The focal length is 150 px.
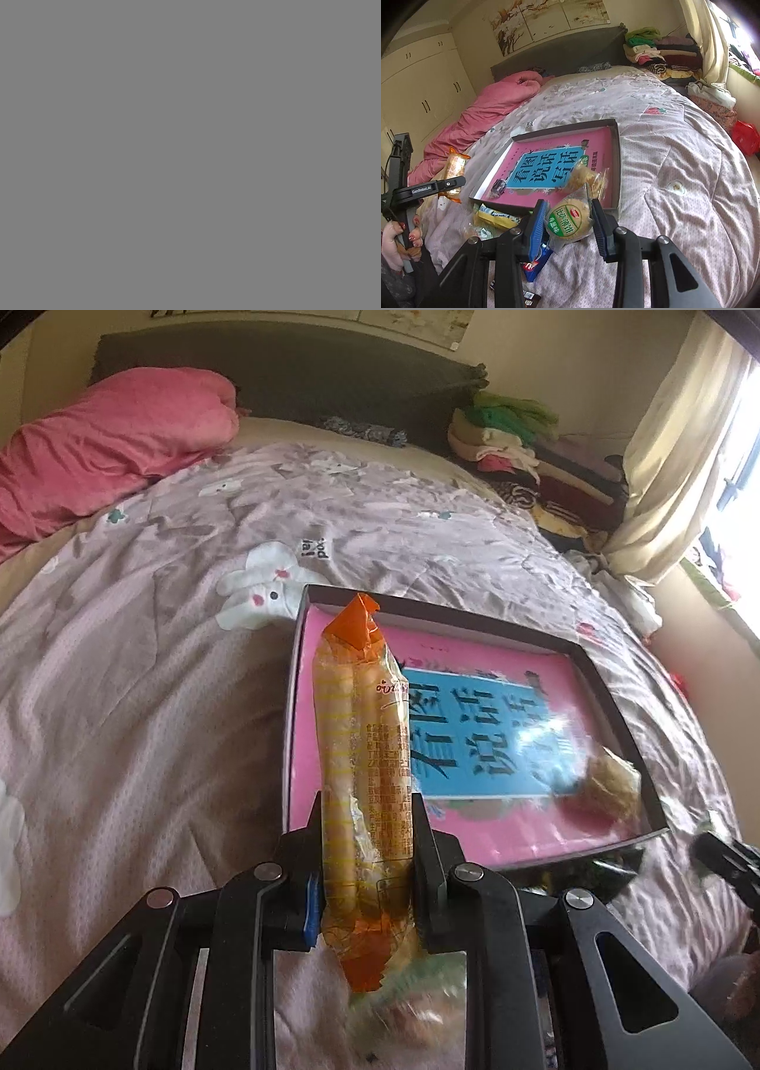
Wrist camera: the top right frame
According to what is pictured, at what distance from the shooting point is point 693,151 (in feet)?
0.643

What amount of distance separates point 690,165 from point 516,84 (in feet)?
3.116

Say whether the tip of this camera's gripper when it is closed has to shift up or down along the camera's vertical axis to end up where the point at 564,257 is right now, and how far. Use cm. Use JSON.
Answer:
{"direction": "down", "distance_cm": 8.3}

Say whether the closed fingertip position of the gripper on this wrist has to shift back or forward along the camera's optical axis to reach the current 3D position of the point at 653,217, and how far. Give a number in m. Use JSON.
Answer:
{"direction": "forward", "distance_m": 0.035}

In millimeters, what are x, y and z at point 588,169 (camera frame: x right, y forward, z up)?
(28, 212, -6)

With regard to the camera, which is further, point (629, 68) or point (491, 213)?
point (629, 68)

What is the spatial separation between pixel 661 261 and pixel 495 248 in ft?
0.302

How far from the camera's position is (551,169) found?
0.288m

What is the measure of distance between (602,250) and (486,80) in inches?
118.56

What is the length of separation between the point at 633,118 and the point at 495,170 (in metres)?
0.390

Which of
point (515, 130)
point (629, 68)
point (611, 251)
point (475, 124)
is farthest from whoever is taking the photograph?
point (629, 68)

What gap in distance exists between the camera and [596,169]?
25.1 cm

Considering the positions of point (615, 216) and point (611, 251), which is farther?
point (615, 216)

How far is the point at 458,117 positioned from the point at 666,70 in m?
3.117

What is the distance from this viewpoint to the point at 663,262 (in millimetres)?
49

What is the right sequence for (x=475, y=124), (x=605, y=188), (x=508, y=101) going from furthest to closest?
(x=508, y=101) → (x=475, y=124) → (x=605, y=188)

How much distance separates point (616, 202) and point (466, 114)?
0.876 metres

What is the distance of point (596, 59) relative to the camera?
4.916ft

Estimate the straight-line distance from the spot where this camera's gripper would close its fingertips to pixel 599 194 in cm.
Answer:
7.2

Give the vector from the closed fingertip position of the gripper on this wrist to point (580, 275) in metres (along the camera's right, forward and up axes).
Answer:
(0.012, 0.009, -0.095)

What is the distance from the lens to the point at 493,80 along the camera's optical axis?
2053 millimetres

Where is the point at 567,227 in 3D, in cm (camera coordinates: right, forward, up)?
(-0.1, 10.2, -4.6)

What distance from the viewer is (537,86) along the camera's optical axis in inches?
42.03

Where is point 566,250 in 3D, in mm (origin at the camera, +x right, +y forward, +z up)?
(-3, 171, -113)

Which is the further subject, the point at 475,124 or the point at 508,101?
the point at 508,101

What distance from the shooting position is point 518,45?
64.00 inches

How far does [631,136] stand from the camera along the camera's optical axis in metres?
0.295
